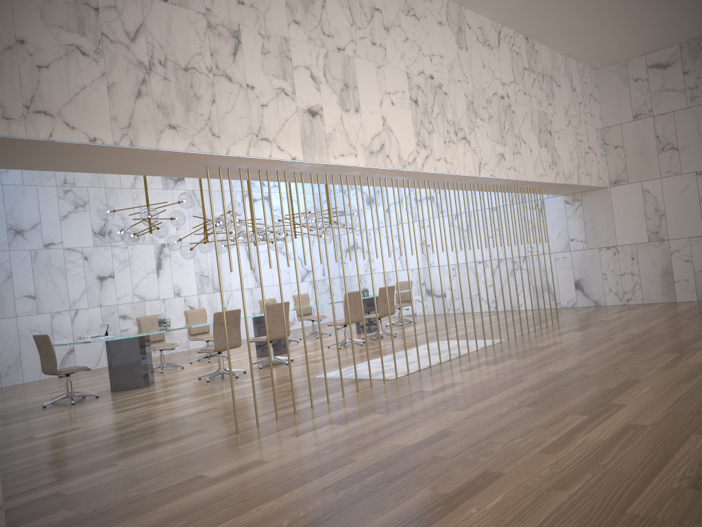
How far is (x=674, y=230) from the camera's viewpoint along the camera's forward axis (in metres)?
12.1

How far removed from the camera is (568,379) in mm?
6157

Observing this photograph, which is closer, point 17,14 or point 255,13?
point 17,14

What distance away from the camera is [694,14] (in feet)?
33.7

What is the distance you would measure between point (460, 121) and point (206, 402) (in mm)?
5041

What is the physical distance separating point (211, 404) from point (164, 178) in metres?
8.25

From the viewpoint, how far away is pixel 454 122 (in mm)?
8371

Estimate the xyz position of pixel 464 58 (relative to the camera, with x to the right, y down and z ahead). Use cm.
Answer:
(163, -295, 875)

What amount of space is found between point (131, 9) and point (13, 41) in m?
1.02

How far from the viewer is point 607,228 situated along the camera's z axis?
12.9m

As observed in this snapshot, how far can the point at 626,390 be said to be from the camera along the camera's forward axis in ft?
17.8

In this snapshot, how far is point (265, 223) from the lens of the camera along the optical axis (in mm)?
6006

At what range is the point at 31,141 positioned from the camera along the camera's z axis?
423cm

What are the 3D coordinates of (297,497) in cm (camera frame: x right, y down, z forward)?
(-33, 143, 372)

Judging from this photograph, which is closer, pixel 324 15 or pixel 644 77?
pixel 324 15

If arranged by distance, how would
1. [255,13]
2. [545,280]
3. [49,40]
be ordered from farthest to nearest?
1. [545,280]
2. [255,13]
3. [49,40]

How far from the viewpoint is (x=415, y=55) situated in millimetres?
7810

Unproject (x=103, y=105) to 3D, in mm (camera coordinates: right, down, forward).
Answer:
(-1861, -1190, 4577)

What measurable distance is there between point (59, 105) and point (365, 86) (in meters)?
3.57

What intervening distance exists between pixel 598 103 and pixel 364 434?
34.4 feet

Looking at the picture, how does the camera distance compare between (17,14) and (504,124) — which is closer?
(17,14)

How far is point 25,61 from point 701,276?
39.2 feet

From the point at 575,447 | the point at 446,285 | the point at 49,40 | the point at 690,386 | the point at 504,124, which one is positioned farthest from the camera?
the point at 446,285
